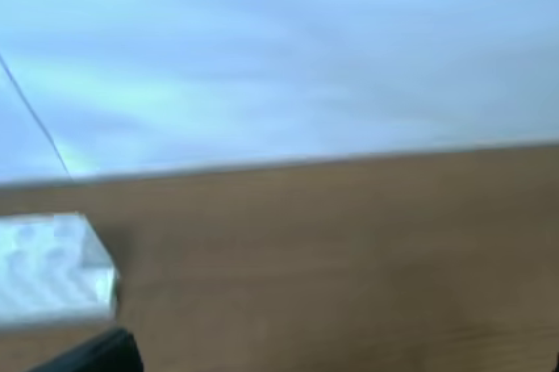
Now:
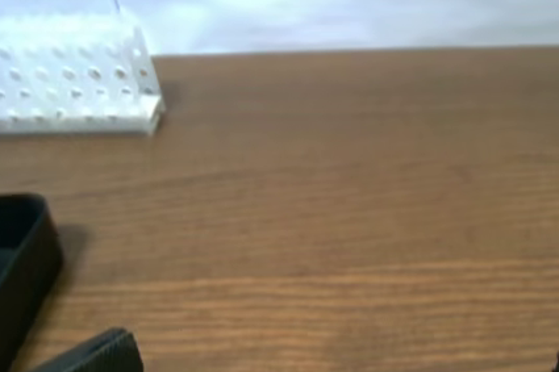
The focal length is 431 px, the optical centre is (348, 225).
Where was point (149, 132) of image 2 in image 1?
[109, 317]
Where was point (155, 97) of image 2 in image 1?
[109, 272]
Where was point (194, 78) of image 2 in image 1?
[145, 219]
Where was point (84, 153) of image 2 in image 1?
[43, 354]
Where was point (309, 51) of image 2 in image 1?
[263, 168]
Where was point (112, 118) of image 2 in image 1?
[67, 310]
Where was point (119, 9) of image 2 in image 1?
[54, 144]
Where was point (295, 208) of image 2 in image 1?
out of view
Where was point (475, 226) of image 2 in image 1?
out of view
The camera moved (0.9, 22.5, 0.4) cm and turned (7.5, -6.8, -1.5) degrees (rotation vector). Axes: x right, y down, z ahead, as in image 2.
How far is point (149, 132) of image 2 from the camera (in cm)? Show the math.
In image 1: (109, 317)
Lens distortion: small
With the camera's turn undone = (109, 317) rotated by (-7.5, 6.8, 1.5) degrees = (162, 365)
Shift in y = 365 - 132 = 233 px
Pixels from centre = 365 - 225 = 140 px
Depth = (focal length * move down - pixels from centre * move ahead) / shift = (431 * 22.5 - 140 * 0.4) / 233 = (9697.5 - 56) / 233 = 9641.5 / 233 = 41.4 cm
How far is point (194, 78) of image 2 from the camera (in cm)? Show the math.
In image 1: (145, 219)
Lens distortion: small
With the camera's turn undone = (145, 219) rotated by (-7.5, 6.8, 1.5) degrees = (203, 270)
Shift in y = 270 - 78 = 192 px
Pixels from centre = 270 - 225 = 45 px
Depth = (focal length * move down - pixels from centre * move ahead) / shift = (431 * 22.5 - 45 * 0.4) / 192 = (9697.5 - 18) / 192 = 9679.5 / 192 = 50.4 cm
